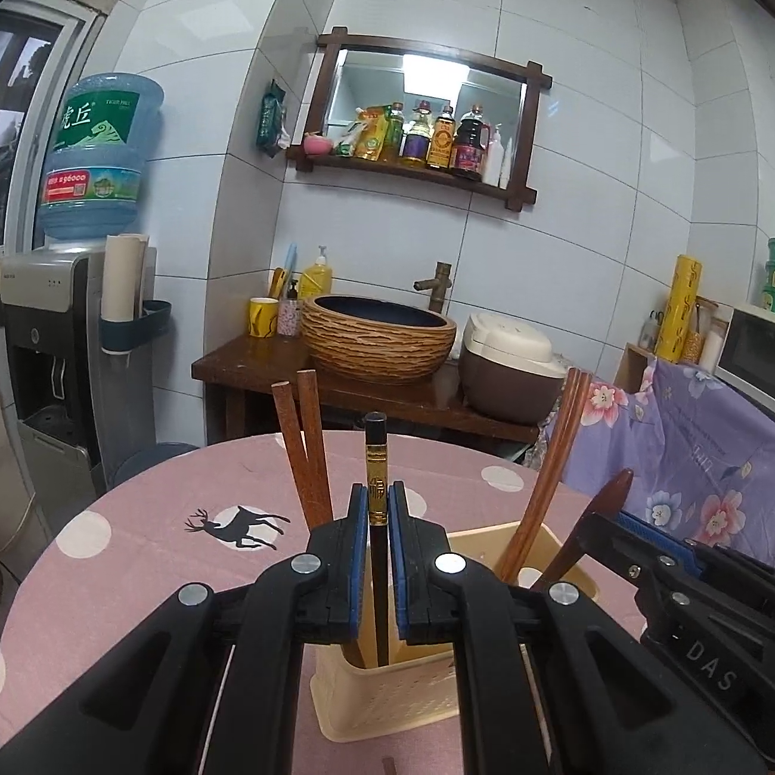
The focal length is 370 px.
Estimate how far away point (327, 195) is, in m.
1.009
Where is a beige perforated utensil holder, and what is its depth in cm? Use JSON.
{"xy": [378, 686], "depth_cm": 11.6}
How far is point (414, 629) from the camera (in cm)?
6.3
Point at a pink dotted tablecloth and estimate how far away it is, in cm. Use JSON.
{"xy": [139, 567], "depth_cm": 26.6}
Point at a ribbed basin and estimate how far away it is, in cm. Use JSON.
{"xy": [378, 340], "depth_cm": 74.0}
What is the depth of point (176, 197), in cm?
66.2
